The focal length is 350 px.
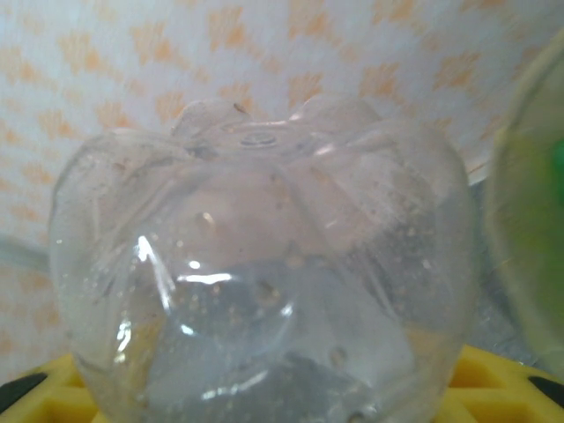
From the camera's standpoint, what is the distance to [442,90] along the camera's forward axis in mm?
447

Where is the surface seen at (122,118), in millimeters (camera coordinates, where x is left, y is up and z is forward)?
(238, 131, 498)

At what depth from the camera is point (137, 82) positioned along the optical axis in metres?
0.452

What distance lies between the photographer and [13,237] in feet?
2.496

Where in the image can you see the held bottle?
(264,282)

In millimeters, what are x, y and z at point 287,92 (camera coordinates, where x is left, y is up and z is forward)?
(-3, 154, 458)

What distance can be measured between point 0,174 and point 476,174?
801 millimetres

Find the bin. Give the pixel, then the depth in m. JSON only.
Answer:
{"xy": [529, 228], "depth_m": 0.186}

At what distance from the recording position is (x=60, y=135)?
0.527m

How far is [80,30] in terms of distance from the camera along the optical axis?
15.72 inches

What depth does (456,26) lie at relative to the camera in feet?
1.259

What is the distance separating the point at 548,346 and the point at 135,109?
512 mm

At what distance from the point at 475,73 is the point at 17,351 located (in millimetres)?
956

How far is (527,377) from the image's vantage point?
63mm

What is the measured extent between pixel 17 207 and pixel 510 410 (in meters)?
0.837

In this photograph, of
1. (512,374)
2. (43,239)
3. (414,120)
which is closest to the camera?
(512,374)

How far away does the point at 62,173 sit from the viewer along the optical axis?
588 millimetres

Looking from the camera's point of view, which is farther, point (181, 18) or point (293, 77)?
point (293, 77)

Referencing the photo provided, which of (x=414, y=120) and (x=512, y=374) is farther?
(x=414, y=120)
